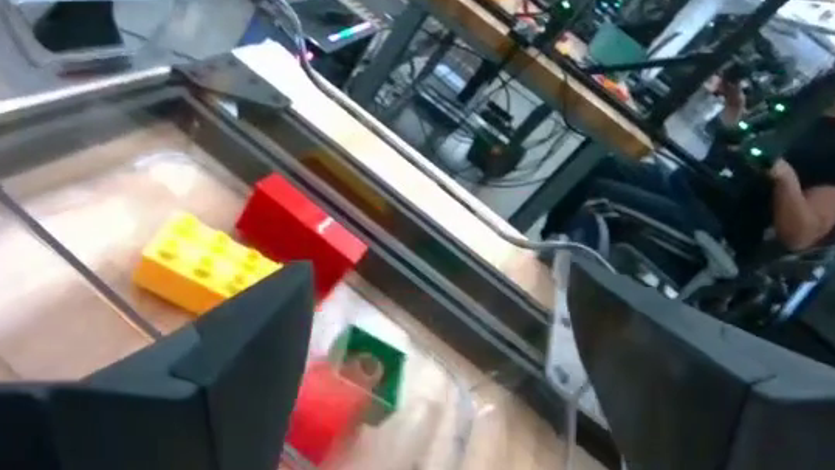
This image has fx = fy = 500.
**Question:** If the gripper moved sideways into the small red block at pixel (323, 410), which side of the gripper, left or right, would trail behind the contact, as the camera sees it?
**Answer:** right

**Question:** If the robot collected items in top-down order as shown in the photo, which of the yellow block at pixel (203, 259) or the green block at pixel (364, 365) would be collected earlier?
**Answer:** the yellow block

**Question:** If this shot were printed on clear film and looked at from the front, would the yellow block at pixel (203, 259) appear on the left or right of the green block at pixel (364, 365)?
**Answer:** left

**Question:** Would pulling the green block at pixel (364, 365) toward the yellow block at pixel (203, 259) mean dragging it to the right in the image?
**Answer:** no

